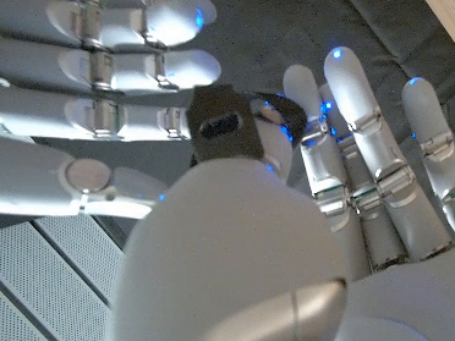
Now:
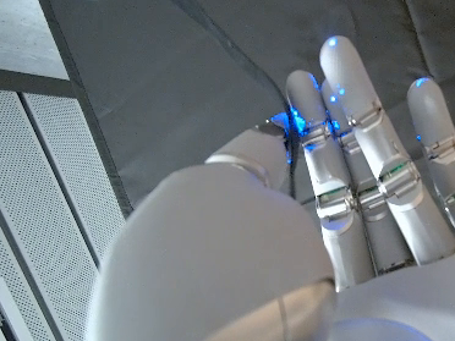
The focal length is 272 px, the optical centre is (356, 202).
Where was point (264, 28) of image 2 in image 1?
[232, 75]
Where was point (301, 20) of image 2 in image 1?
[262, 54]
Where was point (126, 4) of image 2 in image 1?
hidden
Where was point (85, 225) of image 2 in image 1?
hidden
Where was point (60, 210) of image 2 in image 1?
[101, 312]
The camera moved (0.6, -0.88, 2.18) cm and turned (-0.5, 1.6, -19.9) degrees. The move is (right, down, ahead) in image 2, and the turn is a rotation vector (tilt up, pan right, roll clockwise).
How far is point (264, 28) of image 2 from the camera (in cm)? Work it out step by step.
Same point in image 1: (232, 75)
Lens distortion: small, but non-square pixels can throw off triangulation
Estimated depth ≈ 52.1 cm
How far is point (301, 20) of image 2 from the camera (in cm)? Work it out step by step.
Same point in image 1: (262, 54)
Lens distortion: small, but non-square pixels can throw off triangulation
Estimated depth ≈ 50.3 cm
